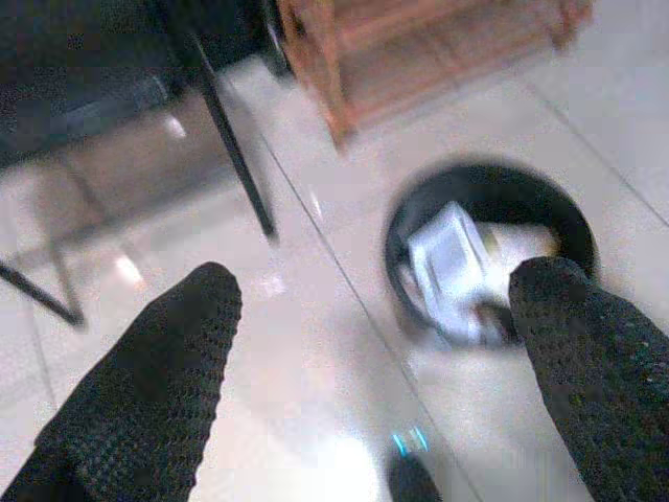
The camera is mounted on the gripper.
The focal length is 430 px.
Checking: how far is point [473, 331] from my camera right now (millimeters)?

644mm

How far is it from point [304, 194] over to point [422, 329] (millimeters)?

410mm

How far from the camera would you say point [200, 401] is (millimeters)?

76mm

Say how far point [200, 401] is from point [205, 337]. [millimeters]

11mm

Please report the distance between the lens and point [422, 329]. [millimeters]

531mm

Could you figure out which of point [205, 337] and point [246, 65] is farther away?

Point [246, 65]

